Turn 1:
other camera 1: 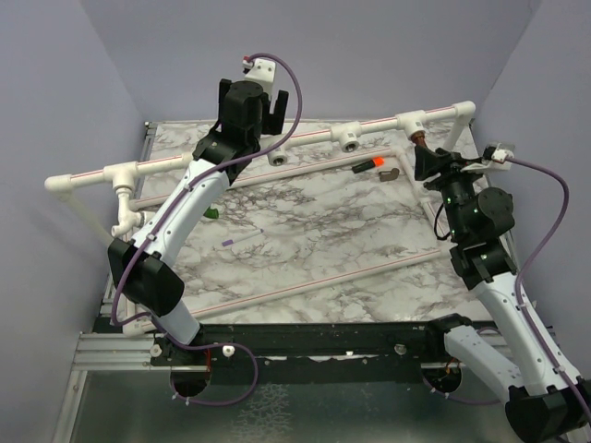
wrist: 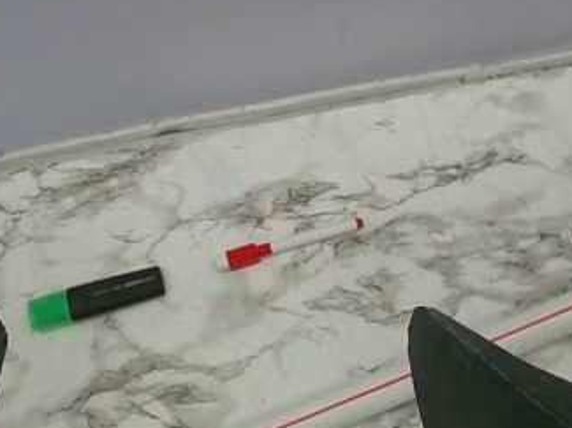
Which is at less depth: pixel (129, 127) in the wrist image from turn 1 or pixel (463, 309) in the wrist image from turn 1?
That's pixel (463, 309) in the wrist image from turn 1.

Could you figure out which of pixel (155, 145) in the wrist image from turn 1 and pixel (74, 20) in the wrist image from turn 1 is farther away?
Pixel (155, 145) in the wrist image from turn 1, by depth.

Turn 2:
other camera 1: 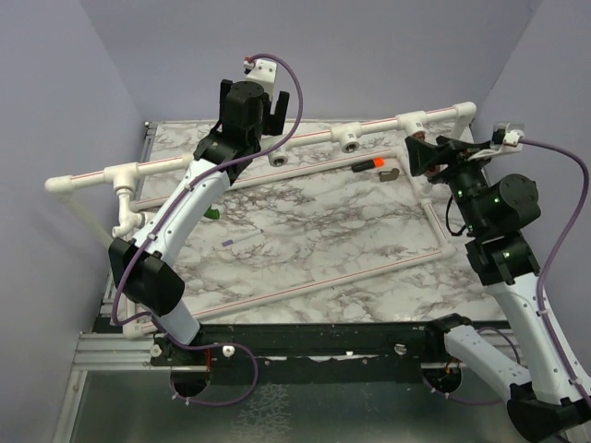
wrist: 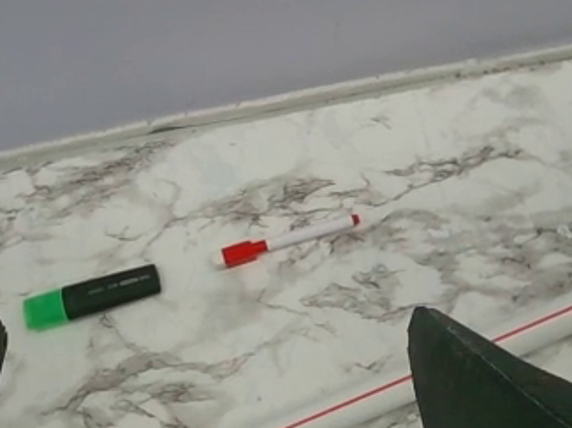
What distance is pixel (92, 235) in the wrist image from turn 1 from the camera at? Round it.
That's 0.55 metres.

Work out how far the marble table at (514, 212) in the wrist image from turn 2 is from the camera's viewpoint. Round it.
The camera is 0.51 metres from the marble table at (514, 212) in the wrist image from turn 2.

